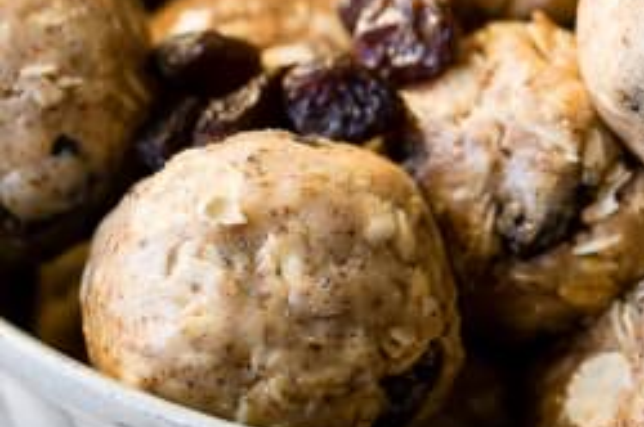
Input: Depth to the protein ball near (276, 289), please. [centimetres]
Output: Roughly 28.4 cm
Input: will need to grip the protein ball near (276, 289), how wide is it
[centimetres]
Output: Roughly 3.3 cm
